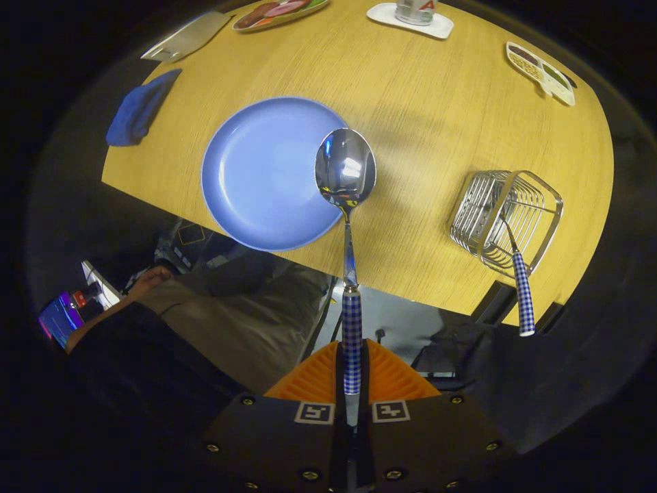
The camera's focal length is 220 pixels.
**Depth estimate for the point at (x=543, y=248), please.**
About 138 mm.

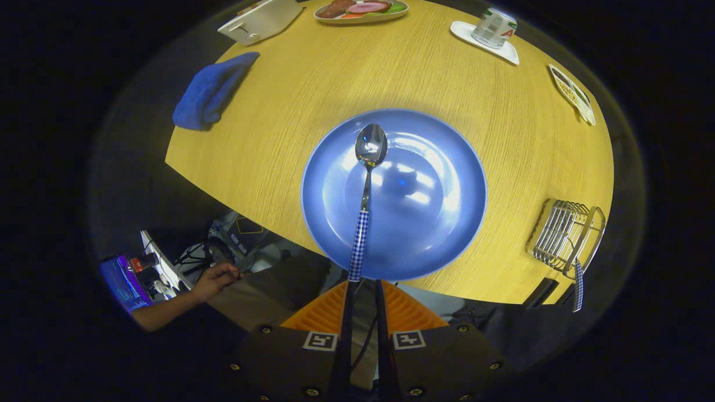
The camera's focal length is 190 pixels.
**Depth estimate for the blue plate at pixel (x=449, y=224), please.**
About 198 mm.

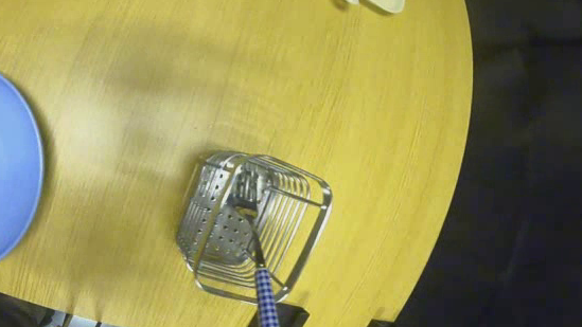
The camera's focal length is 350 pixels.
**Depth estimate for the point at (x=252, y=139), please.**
About 313 mm.

